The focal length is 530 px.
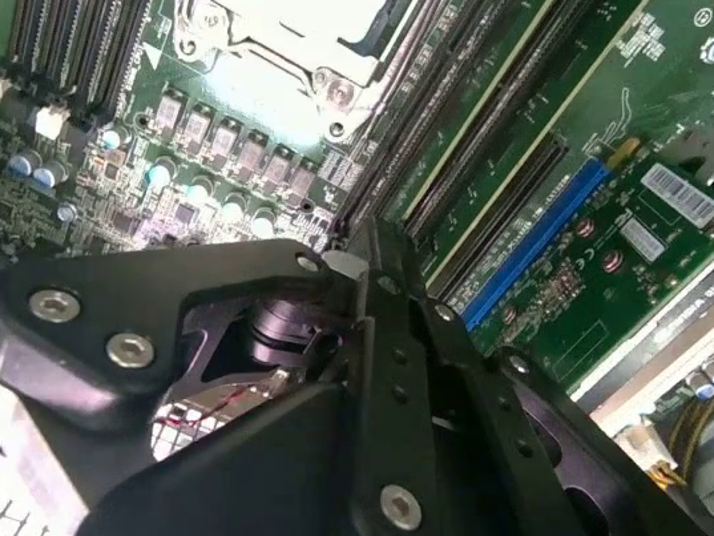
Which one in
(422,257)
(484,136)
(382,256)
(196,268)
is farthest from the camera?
(422,257)

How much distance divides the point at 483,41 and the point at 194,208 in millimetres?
119

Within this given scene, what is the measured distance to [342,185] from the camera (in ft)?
0.646

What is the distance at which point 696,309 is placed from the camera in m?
0.138

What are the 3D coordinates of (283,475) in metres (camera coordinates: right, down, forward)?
(-0.010, 0.027, 0.067)

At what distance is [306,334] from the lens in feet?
0.370

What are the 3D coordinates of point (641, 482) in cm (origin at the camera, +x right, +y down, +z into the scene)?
(5.2, 3.9, 9.6)

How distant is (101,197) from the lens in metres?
0.203

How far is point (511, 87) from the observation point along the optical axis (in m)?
0.176

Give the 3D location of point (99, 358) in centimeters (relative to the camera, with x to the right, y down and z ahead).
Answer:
(-3.3, 1.2, 6.6)

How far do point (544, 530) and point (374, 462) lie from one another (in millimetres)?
25

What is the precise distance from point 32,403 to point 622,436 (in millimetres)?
262

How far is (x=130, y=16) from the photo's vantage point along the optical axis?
6.65 inches

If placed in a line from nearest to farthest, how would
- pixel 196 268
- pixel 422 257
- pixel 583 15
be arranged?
pixel 196 268, pixel 583 15, pixel 422 257

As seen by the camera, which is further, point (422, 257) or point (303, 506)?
point (422, 257)

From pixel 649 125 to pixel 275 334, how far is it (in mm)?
152

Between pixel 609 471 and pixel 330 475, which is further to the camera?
pixel 609 471

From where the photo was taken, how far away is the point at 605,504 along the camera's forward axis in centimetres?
9.5

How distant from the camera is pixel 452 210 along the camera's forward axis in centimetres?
20.0

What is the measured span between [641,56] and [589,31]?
0.099 feet

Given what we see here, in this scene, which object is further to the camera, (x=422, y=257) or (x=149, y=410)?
(x=422, y=257)

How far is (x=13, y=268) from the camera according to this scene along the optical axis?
0.072 meters

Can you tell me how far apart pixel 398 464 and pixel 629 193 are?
0.135 metres
